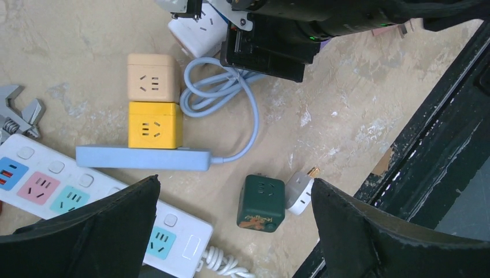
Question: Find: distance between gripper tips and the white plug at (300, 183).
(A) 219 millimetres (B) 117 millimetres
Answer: A

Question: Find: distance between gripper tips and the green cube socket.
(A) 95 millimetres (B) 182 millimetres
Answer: B

